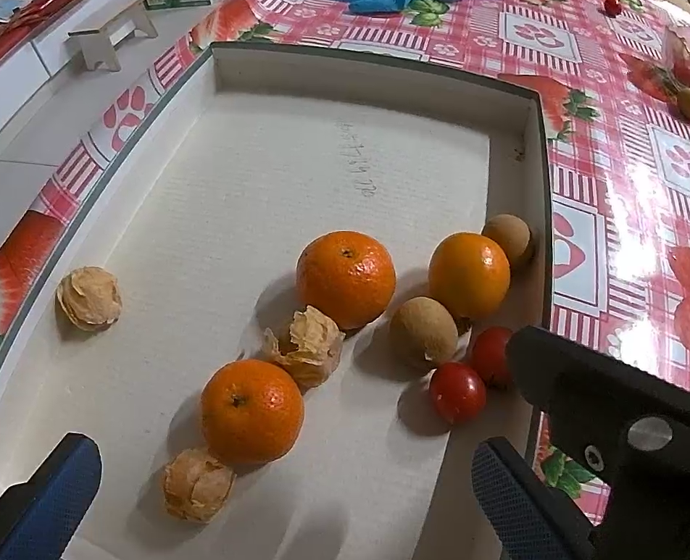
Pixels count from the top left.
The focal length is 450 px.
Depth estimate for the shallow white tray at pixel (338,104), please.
0.263 metres

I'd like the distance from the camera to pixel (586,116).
0.272 metres

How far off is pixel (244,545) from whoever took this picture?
0.141 metres

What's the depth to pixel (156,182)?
0.233 metres

